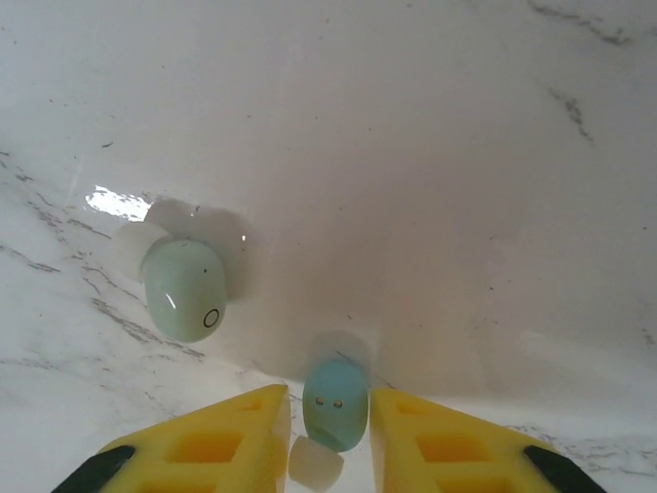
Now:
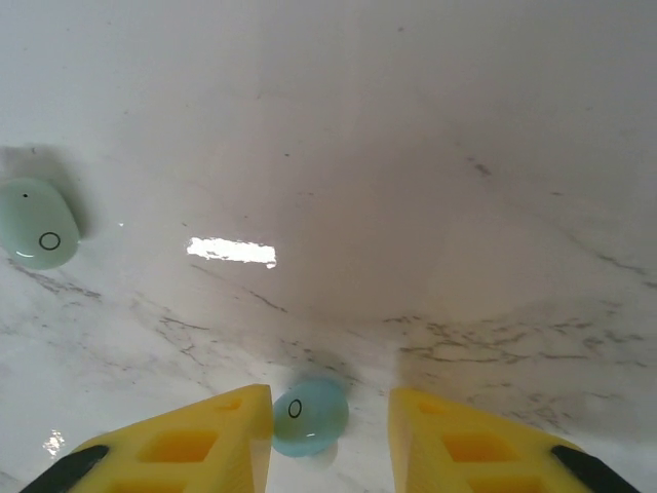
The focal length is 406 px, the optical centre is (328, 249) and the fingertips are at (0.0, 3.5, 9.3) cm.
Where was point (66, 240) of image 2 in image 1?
[222, 316]
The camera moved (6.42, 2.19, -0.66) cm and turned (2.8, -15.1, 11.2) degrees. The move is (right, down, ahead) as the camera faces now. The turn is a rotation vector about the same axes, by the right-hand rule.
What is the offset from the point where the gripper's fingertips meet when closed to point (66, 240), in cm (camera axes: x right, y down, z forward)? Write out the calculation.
Same point in image 1: (222, 316)
Lens distortion: small
Corrected for the turn = (222, 316) rotated by (-2.8, 15.1, -11.2) degrees = (347, 343)
Disparity in x = 347 - 66 = 281 px
Pixels from centre = 347 - 328 = 19 px
Depth = (focal length · move right - pixels from centre · move ahead) / disparity = (406 · 6.42 - 19 · (-0.66)) / 281 = (2606.52 - (-12.54)) / 281 = 2619.06 / 281 = 9.3 cm
Right of the camera = (x - centre x) · depth / focal length = (66 - 328) · 9.3 / 406 = -6.0 cm
Down from the camera = (y - centre y) · depth / focal length = (240 - 249) · 9.3 / 406 = -0.2 cm
From the fingertips = (right, down, depth) - fingertips = (-6.0, -0.2, 9.3) - (0.0, 3.5, 9.3) = (-6.0, -3.7, 0.0) cm
Between the fingers? no
